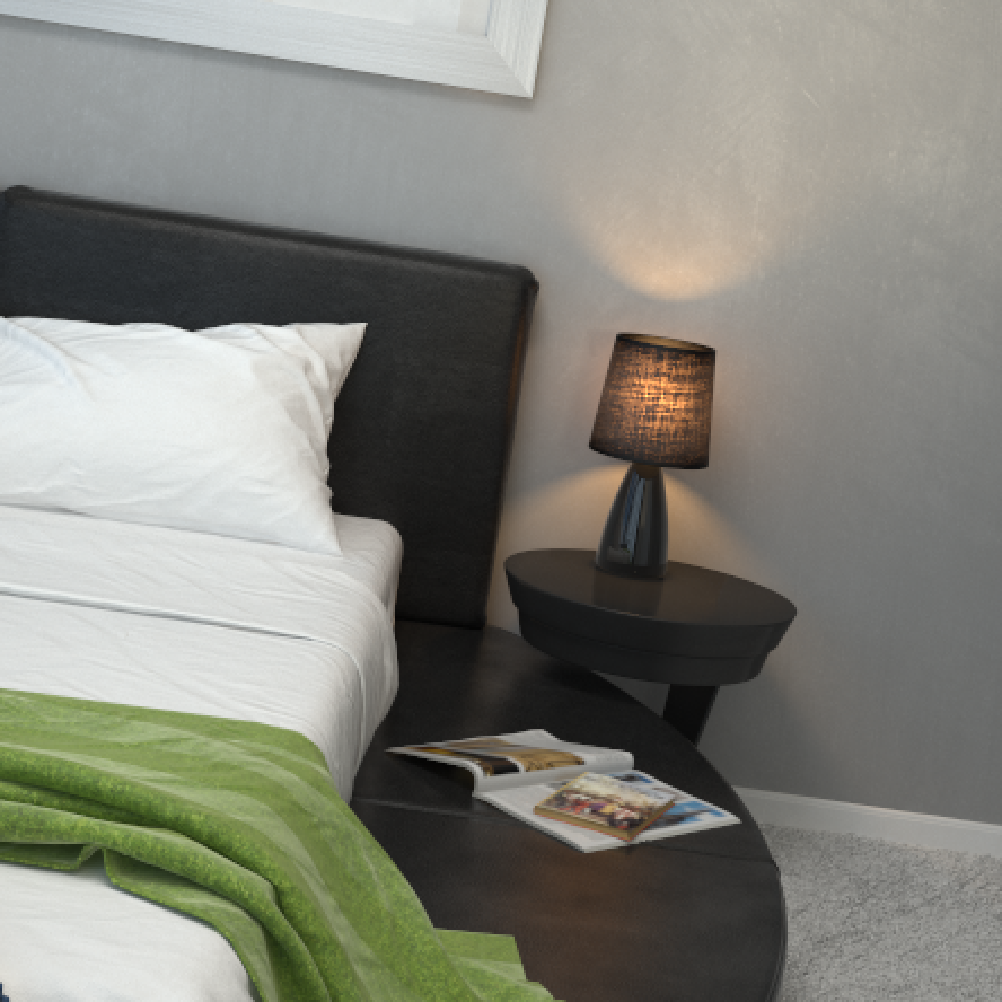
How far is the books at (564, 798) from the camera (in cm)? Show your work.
Edge pixels: (391, 749), (738, 823)
Actual span ≈ 48.1 cm
Apparent span = √((738 − 391)² + (823 − 749)²) = 355 px
Focal length ≈ 2000 px
Distance = focal length × actual span ÷ apparent span = 2000 × 48.1 ÷ 355 = 271.0 cm
